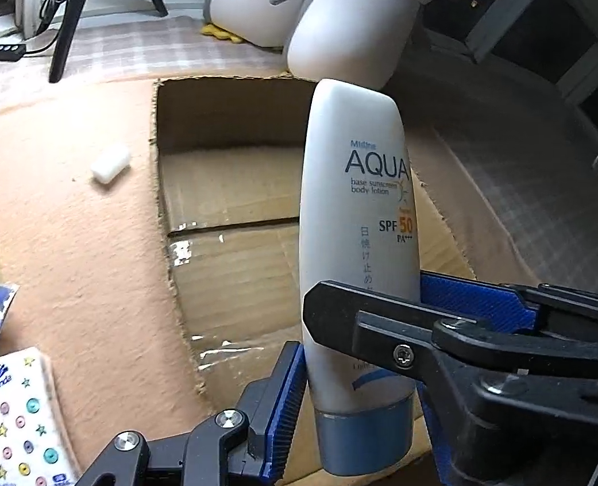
**Question:** Compute the norm of the vector from the surface at (569,103) to the surface at (293,475). In inches, please. Number only.
**Answer:** 62.7

**Question:** What's the depth to the surface at (548,212)? In inches, please. Number only.
**Answer:** 17.5

**Question:** Work out how far the surface at (367,1) is from the camera's viewpoint. In inches, please. Number only.
**Answer:** 10.6

**Question:** Depth estimate for the surface at (131,92), please. In inches, please. Number only.
**Answer:** 11.5

